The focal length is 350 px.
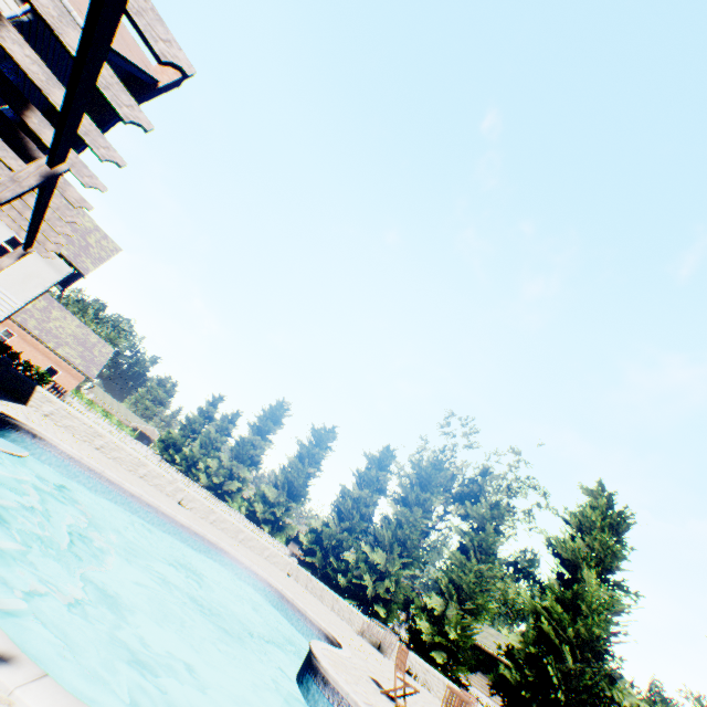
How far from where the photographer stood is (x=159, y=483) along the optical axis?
1812cm

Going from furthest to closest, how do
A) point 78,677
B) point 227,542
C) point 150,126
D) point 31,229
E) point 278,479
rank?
point 278,479, point 227,542, point 78,677, point 31,229, point 150,126

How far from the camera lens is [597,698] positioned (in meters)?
16.3

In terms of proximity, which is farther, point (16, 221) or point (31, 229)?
point (16, 221)

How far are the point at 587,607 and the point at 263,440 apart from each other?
31194mm

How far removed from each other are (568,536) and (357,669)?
590 inches

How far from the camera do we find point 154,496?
1486cm

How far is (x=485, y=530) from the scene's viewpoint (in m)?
22.3

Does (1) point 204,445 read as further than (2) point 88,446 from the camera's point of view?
Yes

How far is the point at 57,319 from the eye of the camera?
129ft

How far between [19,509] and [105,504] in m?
3.57

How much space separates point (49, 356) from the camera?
3662 cm

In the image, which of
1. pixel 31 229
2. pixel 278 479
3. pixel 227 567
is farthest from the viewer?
pixel 278 479

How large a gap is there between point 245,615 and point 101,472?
837cm

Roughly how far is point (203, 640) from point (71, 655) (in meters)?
6.55

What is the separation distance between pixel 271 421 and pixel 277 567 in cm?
1881

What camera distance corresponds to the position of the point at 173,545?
1399cm

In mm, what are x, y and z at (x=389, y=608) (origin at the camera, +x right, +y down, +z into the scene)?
(2177, 15442, 21438)

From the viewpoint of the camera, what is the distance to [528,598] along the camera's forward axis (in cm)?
1859

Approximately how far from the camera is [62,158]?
10.9ft

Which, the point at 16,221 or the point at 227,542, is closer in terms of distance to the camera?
the point at 16,221

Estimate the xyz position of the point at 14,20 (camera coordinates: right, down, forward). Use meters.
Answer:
(-6.50, -6.40, 6.79)

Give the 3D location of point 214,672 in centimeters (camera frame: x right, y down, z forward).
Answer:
(-429, 986, 1094)
